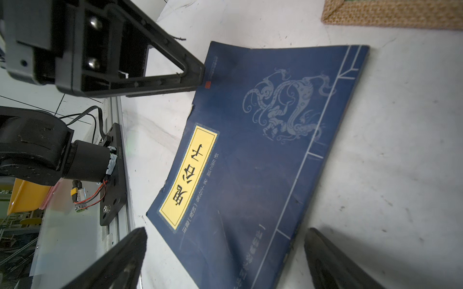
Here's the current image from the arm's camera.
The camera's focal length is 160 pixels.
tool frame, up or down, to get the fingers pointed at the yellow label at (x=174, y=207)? It's down in the gripper's frame.
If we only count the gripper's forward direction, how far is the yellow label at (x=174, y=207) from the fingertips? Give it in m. Around 0.063 metres to go.
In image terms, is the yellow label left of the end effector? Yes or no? yes
